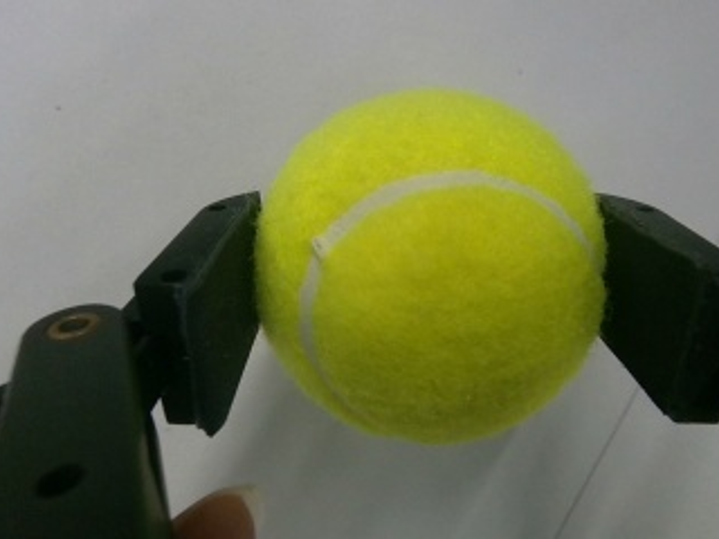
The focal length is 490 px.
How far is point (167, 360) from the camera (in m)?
0.077
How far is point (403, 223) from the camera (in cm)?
7.9
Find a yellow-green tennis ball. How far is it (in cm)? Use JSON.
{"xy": [430, 239], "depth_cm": 7.9}
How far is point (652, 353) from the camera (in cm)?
8.8
